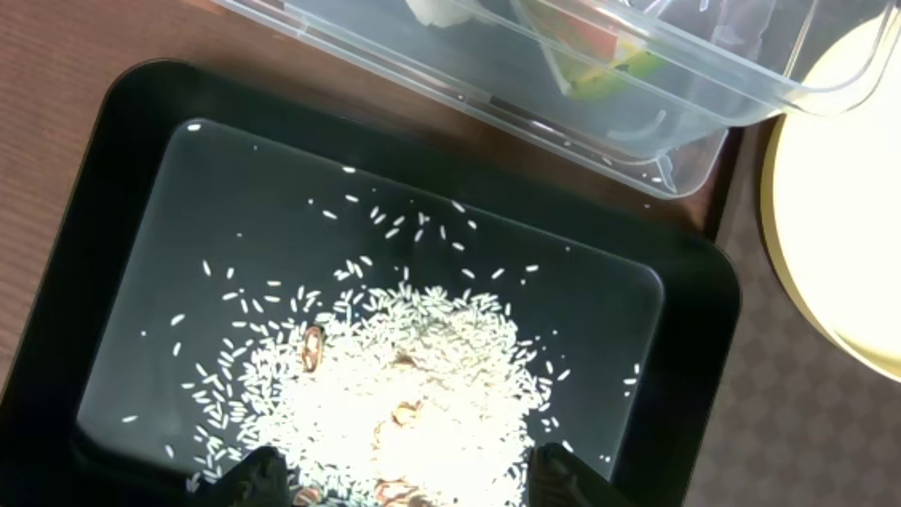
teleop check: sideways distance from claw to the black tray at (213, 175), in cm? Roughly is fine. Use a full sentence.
To be in line with the black tray at (213, 175), the fingertips should slide 9 cm to the left.
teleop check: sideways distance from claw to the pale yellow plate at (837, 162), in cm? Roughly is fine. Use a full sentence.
To be in line with the pale yellow plate at (837, 162), the fingertips should slide 22 cm to the right.
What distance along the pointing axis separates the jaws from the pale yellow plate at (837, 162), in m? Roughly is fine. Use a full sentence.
The axial distance from the jaws to the pale yellow plate at (837, 162) is 0.19 m.
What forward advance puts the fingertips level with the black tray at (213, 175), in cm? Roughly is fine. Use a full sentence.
Counting only the direction the gripper points, the black tray at (213, 175) is ahead of the jaw tips by 17 cm.
